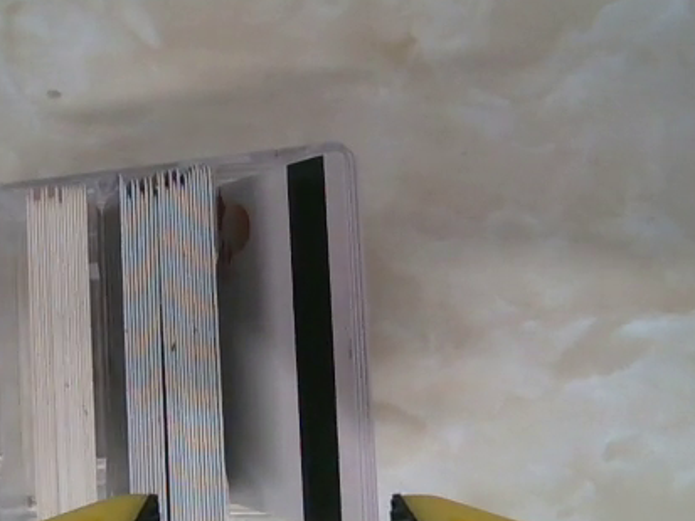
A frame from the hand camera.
estimated depth of the surface at (421, 273) (centimeters): 21
straight-line distance the surface at (377, 400) to the surface at (421, 273) (centimeters): 4
the surface at (566, 111) depth value (centimeters): 22
the surface at (371, 226) range from camera (centimeters): 22
distance camera to the surface at (377, 400) (centimeters): 21
distance from camera to the surface at (431, 106) (centimeters): 22
